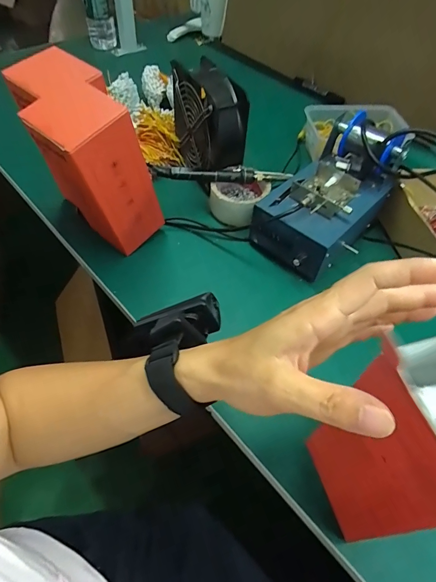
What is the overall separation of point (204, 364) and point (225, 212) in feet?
1.061

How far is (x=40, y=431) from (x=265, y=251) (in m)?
0.347

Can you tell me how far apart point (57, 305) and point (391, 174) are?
88.9 centimetres

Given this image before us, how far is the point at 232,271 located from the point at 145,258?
0.128 m

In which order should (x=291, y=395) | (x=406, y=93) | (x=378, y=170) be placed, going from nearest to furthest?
1. (x=291, y=395)
2. (x=378, y=170)
3. (x=406, y=93)

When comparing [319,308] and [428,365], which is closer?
[319,308]

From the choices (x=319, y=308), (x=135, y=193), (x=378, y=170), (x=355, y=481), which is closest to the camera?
(x=319, y=308)

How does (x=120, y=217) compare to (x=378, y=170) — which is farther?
(x=378, y=170)

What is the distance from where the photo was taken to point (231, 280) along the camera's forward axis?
0.519 meters

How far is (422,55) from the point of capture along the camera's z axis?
0.898 metres

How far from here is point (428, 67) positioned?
0.924 m

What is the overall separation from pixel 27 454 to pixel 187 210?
39.7 centimetres

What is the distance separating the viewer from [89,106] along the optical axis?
35.0 centimetres

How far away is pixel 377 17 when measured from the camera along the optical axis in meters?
0.808

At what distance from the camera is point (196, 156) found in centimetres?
54.7

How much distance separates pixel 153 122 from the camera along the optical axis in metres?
0.610

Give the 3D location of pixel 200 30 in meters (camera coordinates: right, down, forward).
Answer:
(-0.048, -0.711, 0.951)

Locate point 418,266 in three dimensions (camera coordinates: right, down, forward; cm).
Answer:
(11.1, -1.4, 19.4)

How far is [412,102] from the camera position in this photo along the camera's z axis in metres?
0.995

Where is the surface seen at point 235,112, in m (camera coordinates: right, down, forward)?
(0.025, -0.246, 0.480)

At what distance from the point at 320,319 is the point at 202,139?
15.89 inches

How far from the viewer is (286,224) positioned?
0.431 meters
